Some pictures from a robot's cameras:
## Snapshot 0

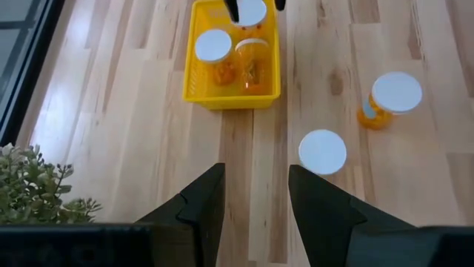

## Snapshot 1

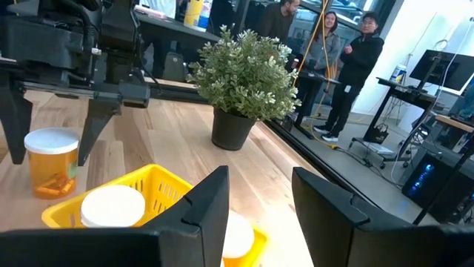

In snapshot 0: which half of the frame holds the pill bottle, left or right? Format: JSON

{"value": "right"}

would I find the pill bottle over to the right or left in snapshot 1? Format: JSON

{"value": "left"}

